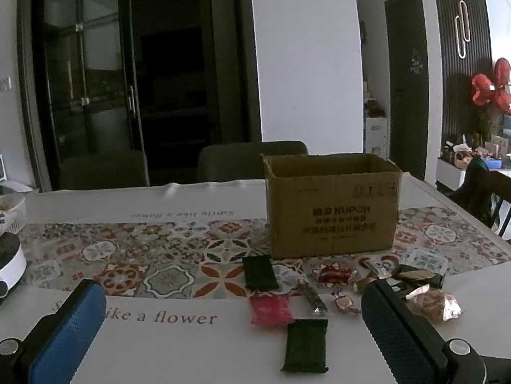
(1) What's farther from the viewpoint: the red packet at x=272, y=312 or the cardboard box at x=328, y=204?
Solution: cardboard box
(2) How much distance separates the camera from the dark green packet at x=305, y=352 in m? Just the number.
Solution: 0.316
(3) Test: the red packet at x=272, y=312 width greater than 0.1 meters? (Y/N)
Solution: N
